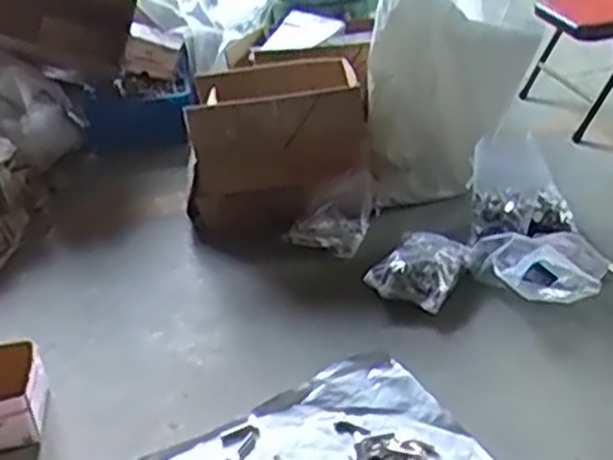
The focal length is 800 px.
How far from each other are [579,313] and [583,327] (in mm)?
31

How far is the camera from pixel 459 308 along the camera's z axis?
4.316 feet

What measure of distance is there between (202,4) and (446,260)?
3.551 ft

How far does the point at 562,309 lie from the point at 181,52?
3.978 feet

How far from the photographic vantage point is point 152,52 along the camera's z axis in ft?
6.74

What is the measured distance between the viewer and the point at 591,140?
1.71 meters

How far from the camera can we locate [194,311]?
4.659ft

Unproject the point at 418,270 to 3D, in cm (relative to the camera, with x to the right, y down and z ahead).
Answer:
(18.7, 6.8, 132.9)

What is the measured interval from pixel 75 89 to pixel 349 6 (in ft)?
2.37

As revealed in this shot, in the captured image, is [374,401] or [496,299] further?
[496,299]

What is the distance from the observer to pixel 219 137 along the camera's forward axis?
1551 millimetres

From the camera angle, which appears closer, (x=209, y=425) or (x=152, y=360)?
(x=209, y=425)

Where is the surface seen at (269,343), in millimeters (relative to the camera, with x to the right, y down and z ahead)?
(-60, 185, 1313)

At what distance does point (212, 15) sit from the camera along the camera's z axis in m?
2.05

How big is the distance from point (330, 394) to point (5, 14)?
4.361ft

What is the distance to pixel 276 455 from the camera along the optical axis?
3.547 feet

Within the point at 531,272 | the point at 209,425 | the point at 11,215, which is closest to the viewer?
the point at 209,425

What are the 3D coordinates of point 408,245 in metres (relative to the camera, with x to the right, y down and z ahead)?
(0.177, 0.027, 1.387)

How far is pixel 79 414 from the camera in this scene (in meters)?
1.22

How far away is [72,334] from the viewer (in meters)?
1.40

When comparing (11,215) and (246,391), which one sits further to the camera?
(11,215)

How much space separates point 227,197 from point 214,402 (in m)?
0.50

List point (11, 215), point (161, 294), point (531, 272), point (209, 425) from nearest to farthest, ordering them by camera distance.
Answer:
point (209, 425), point (531, 272), point (161, 294), point (11, 215)
